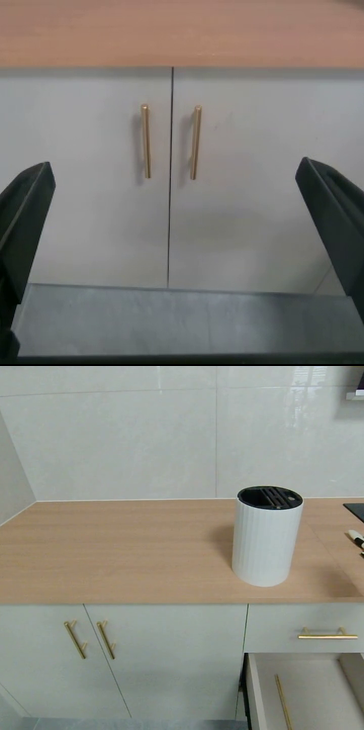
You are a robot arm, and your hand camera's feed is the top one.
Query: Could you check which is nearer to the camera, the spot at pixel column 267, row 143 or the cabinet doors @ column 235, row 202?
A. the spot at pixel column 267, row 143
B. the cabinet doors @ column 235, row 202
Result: A.
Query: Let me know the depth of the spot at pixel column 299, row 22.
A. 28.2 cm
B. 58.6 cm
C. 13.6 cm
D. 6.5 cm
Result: B.
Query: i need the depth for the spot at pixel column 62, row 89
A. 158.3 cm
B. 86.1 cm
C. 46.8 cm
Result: C.
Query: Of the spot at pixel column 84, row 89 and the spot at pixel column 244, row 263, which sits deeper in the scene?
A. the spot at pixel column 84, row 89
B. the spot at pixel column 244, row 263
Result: B.
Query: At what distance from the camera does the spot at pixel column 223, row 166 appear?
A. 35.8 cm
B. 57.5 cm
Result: B.
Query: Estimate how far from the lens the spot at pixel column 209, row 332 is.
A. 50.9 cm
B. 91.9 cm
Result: B.
